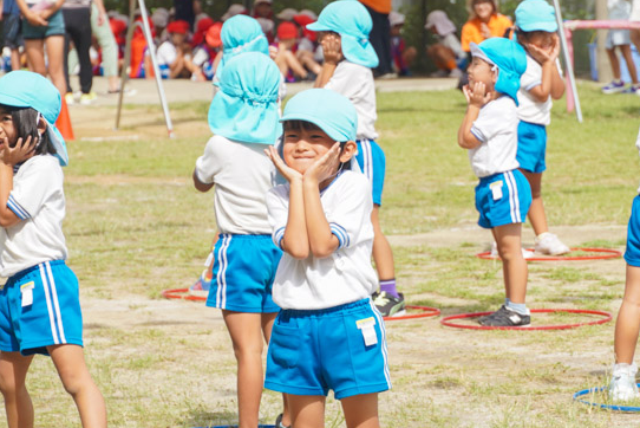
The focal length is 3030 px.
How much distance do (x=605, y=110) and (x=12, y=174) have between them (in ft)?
98.4

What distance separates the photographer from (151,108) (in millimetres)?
41843

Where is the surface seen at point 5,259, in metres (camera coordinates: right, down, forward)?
(-1.13, 0.16, 10.87)

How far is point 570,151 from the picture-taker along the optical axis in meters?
32.6

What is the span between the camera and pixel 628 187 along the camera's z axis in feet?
92.4

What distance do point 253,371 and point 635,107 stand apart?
29.2 meters

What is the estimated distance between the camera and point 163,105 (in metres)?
36.1

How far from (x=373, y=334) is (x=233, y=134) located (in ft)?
10.9

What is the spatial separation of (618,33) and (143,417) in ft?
105

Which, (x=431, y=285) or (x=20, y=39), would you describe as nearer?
(x=431, y=285)

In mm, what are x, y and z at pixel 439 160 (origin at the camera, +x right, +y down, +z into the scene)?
(1272, -570, 32159)

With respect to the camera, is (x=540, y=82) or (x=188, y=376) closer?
(x=188, y=376)

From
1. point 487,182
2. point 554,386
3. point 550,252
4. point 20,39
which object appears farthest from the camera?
point 20,39

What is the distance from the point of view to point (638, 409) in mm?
12794

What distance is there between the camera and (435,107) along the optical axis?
4226 cm

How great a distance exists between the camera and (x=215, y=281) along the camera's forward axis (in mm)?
12354

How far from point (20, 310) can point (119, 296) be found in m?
8.07

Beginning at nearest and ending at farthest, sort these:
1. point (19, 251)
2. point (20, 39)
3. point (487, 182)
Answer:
point (19, 251), point (487, 182), point (20, 39)

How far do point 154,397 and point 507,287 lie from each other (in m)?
3.46

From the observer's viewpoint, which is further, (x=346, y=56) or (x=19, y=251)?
(x=346, y=56)

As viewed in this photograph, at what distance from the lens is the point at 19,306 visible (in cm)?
1076

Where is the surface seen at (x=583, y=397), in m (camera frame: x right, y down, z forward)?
(1.16, 0.81, 13.32)

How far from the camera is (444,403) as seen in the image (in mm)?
13334
